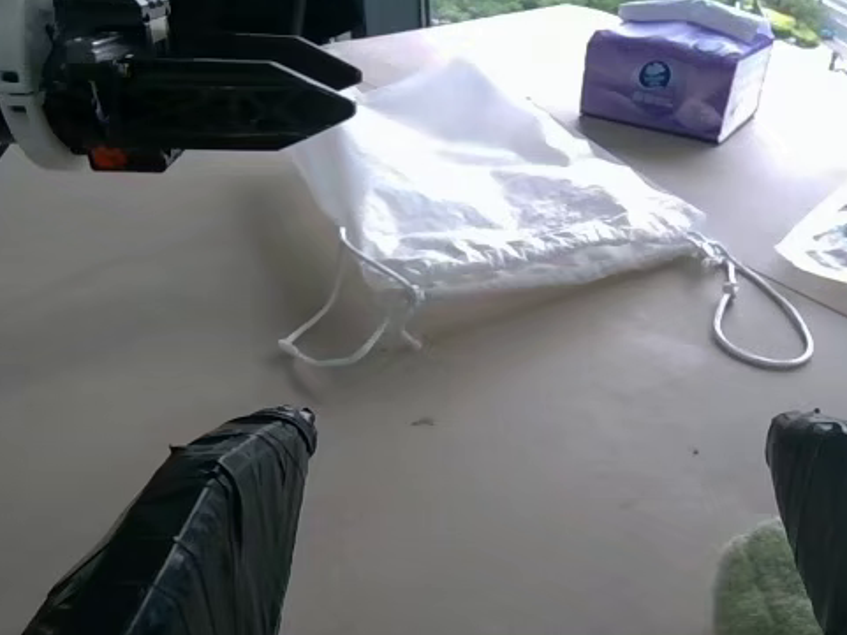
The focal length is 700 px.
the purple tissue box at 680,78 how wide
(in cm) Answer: approx. 8.0 cm
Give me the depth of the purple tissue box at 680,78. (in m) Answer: approx. 0.479 m
